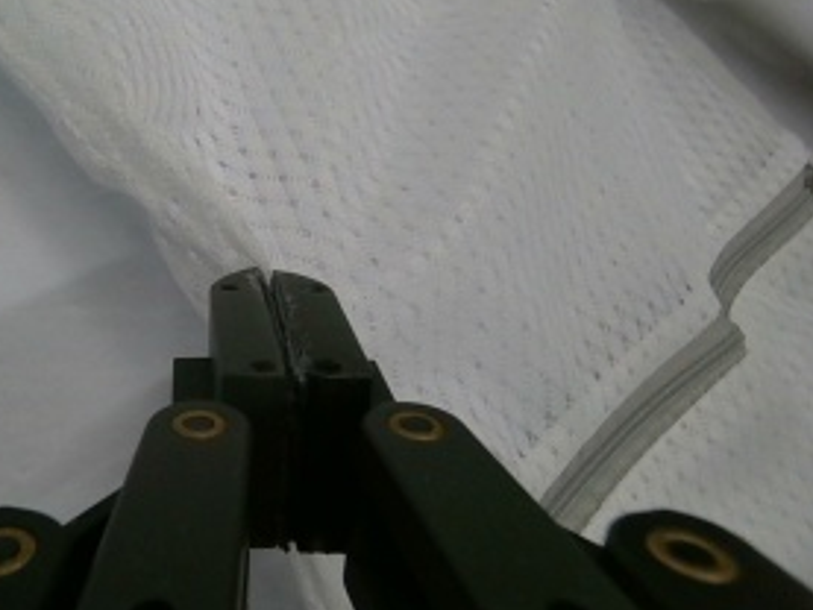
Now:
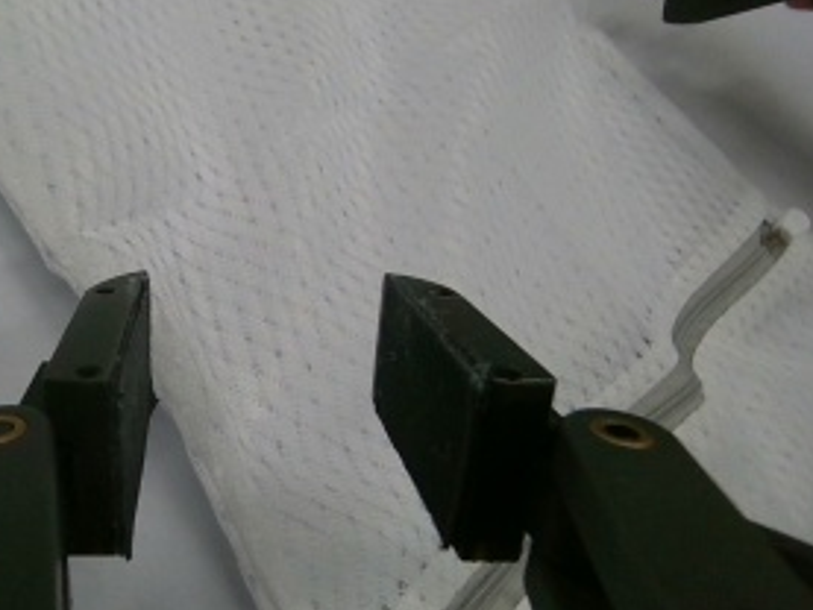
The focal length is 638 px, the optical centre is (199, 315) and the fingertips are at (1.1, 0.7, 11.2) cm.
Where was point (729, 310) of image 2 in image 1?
[770, 259]
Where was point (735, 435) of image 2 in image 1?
[779, 391]
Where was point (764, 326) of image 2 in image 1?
[810, 276]
